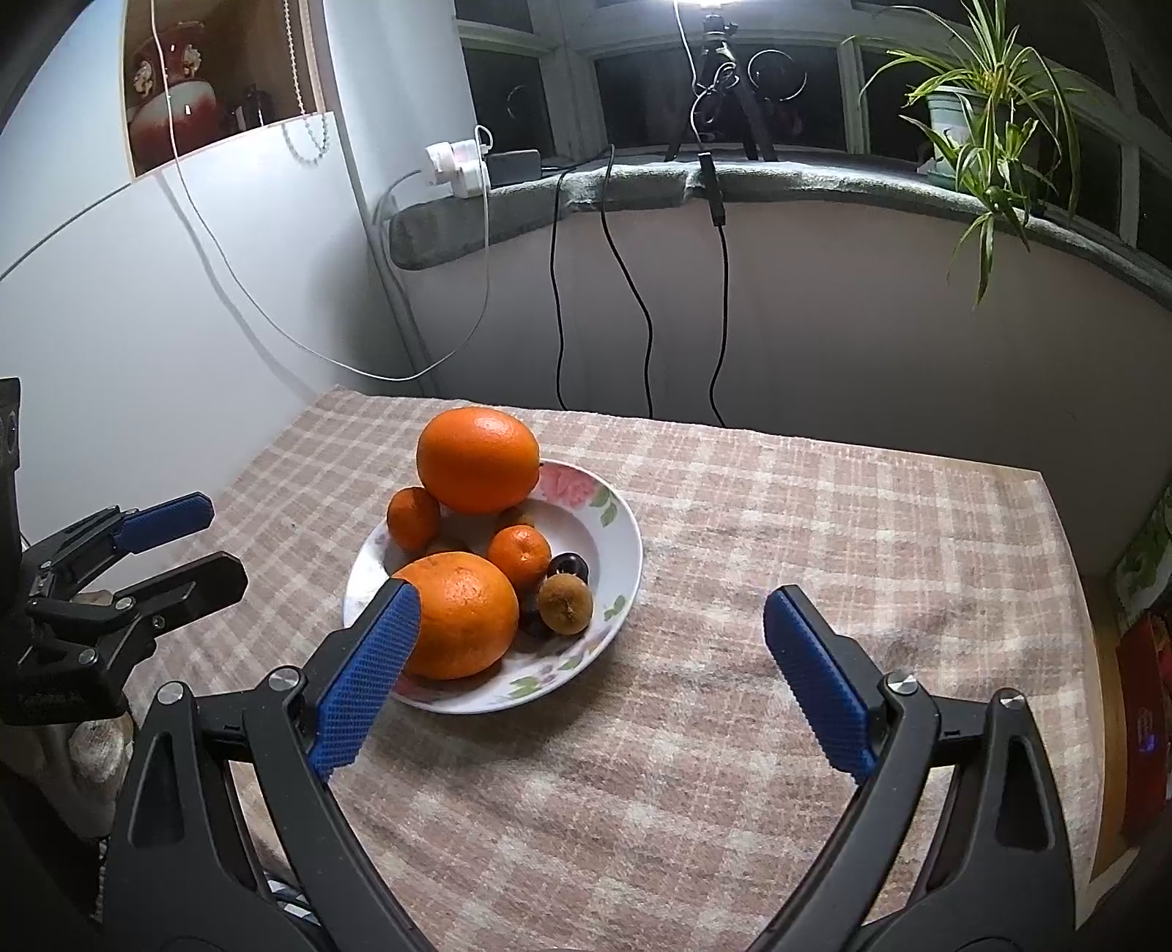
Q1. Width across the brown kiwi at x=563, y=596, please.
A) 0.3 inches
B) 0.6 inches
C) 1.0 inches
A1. C)

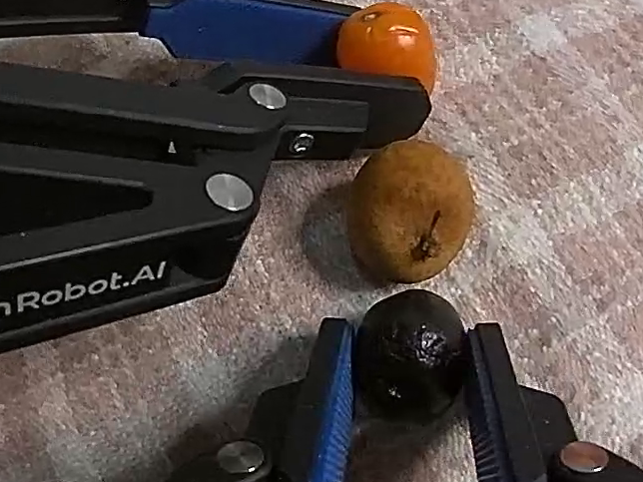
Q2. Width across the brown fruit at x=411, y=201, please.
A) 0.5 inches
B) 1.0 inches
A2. B)

